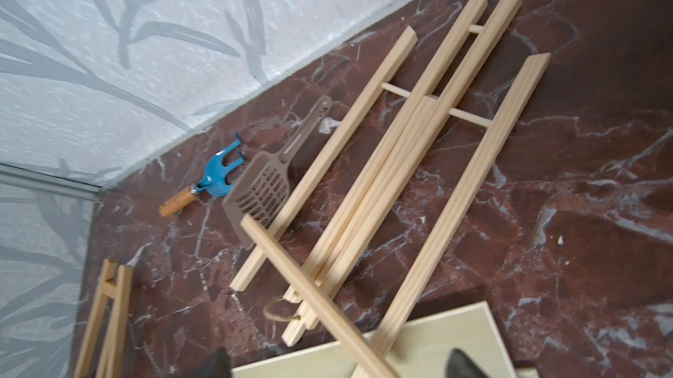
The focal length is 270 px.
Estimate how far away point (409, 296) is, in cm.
23.1
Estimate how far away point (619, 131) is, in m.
0.20
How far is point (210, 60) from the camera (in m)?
0.41
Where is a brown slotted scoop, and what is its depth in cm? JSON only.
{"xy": [259, 193], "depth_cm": 37.7}
